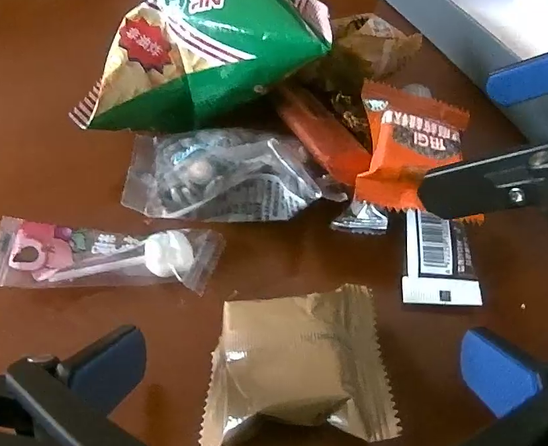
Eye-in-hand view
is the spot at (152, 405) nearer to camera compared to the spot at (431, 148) Yep
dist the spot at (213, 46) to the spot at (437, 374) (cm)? 17.1 cm
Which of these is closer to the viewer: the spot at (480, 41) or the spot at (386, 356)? The spot at (386, 356)
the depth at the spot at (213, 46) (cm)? 21.5 cm
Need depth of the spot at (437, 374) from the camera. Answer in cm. 18.1 cm
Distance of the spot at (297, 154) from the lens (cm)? 21.6 cm
